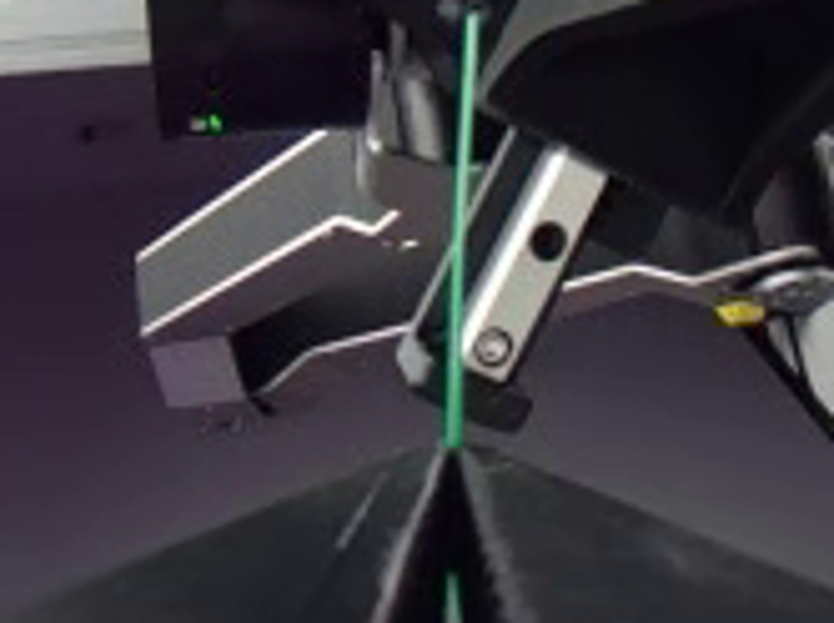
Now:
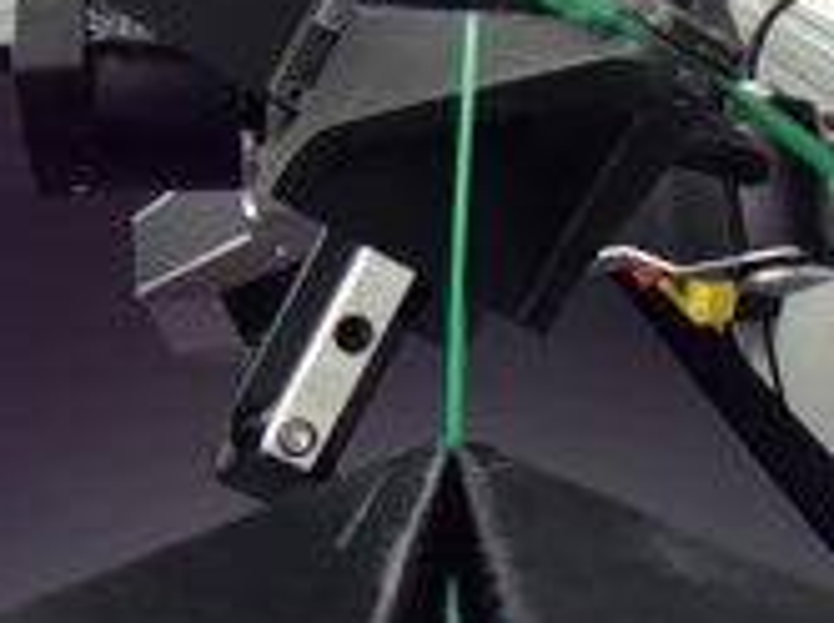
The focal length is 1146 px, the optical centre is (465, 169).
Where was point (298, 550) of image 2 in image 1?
on the gripper
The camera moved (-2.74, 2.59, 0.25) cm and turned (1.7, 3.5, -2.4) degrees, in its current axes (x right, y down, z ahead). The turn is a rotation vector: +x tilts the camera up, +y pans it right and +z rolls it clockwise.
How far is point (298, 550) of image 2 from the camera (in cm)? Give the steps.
Match in image 1: it moves with the camera, so can't triangulate
Depth by eye ≈ 7.1 cm
